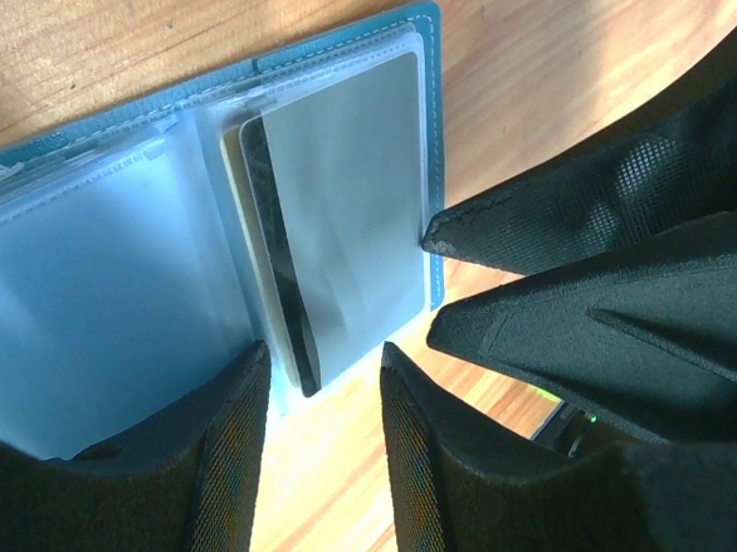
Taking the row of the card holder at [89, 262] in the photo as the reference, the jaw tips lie below it.
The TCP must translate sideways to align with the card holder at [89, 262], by 0.04 m left.
